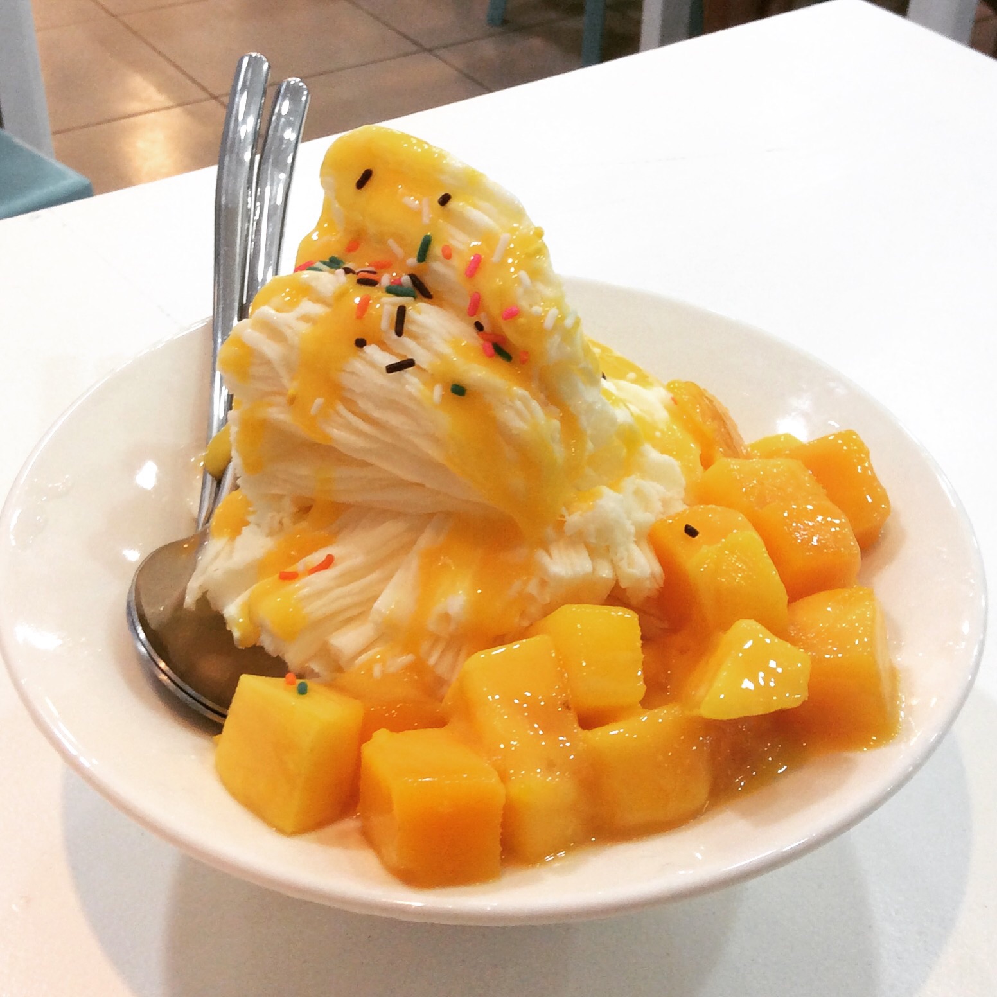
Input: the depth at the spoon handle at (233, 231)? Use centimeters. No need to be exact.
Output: Maybe 39 cm.
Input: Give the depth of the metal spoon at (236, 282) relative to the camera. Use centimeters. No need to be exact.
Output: Looks like 38 cm.
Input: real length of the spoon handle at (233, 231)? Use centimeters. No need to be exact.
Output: I'd put the spoon handle at (233, 231) at 11 cm.
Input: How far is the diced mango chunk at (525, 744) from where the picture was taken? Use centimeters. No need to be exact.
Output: About 29 cm from the camera.
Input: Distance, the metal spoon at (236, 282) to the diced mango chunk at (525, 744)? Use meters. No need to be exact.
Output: About 0.15 m, straight-line.
